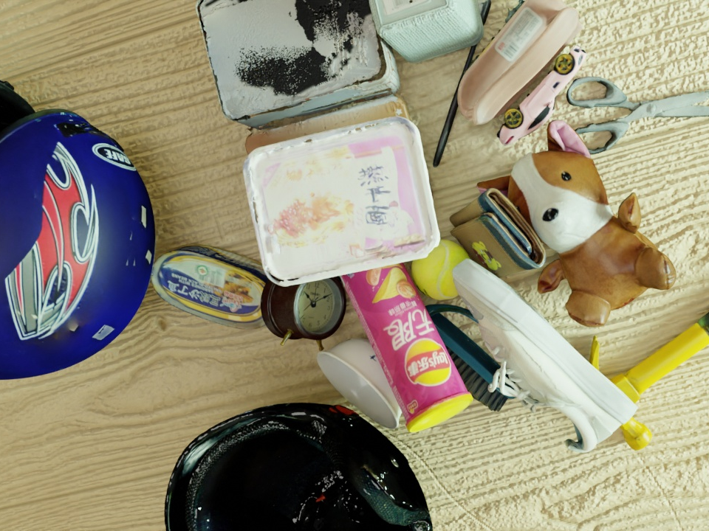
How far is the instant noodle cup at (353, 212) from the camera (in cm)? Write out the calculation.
Edge pixels: (251, 219), (429, 182)
Actual size across the line of sight ≈ 17.7 cm
Size in the image = √((429 - 251)² + (219 - 182)²) = 182 px
Focal length ≈ 680 px
Distance from the camera = focal length · actual size / size in the image = 680 · 17.7 / 182 = 66.1 cm
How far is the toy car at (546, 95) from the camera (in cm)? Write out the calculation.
Edge pixels: (585, 53), (500, 142)
Actual size across the line of sight ≈ 12.6 cm
Size in the image = √((585 - 500)² + (142 - 53)²) = 123 px
Distance from the camera = focal length · actual size / size in the image = 680 · 12.6 / 123 = 69.7 cm
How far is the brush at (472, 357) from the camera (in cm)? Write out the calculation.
Edge pixels: (442, 303), (499, 410)
Actual size across the line of sight ≈ 13.4 cm
Size in the image = √((499 - 442)² + (410 - 303)²) = 121 px
Distance from the camera = focal length · actual size / size in the image = 680 · 13.4 / 121 = 75.3 cm
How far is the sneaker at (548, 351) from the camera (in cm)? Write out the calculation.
Edge pixels: (453, 271), (620, 427)
Actual size across the line of sight ≈ 23.5 cm
Size in the image = √((620 - 453)² + (427 - 271)²) = 229 px
Distance from the camera = focal length · actual size / size in the image = 680 · 23.5 / 229 = 69.8 cm
